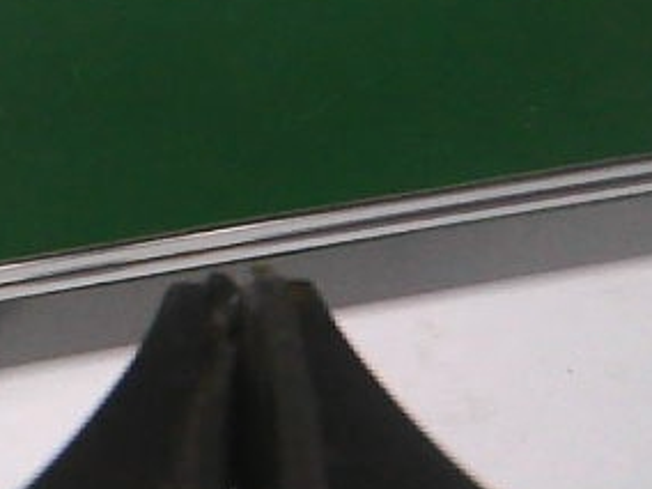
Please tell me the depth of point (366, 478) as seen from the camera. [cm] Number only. 8.0
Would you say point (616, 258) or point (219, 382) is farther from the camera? point (616, 258)
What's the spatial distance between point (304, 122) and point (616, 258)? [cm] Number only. 13.5
